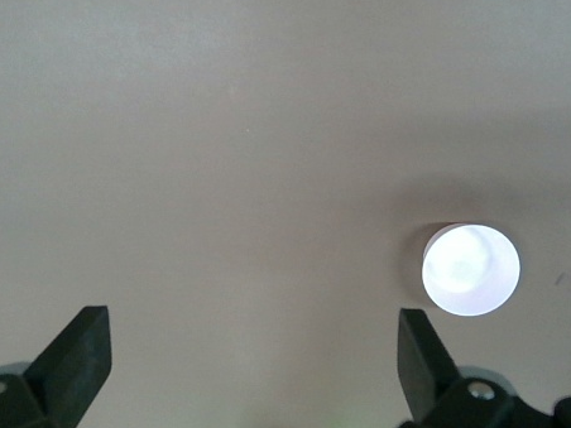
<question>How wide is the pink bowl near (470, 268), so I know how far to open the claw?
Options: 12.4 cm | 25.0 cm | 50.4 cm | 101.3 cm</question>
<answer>12.4 cm</answer>
